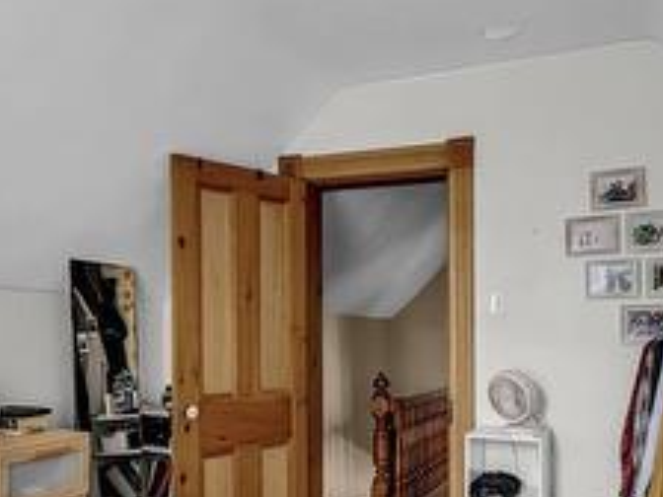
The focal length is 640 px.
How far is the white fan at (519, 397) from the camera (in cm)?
297.9
